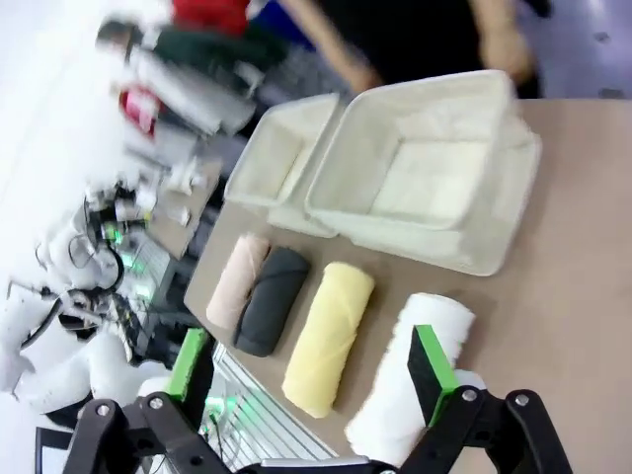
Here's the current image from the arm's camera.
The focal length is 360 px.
Relative to the camera, is the white towel @ <389, 405> nearer than the point at <92, 166>? Answer in JSON.
Answer:
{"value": true}
How far away does the point at <524, 254> sit from the point where this was shot in inches? Answer in JSON.
Answer:
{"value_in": 15.3}
What's the depth of the point at <153, 323> in this frame in inches? Answer in JSON.
Answer:
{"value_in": 70.6}
Which is nearer to the camera, would you say: the point at <187, 52> or the point at <437, 161>? Answer in JSON.
Answer:
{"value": "point at <437, 161>"}
how much further is the point at <84, 136> than the point at <90, 449> from the cam
Report lengths in inches. Answer in JSON.
Answer:
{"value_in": 124.5}
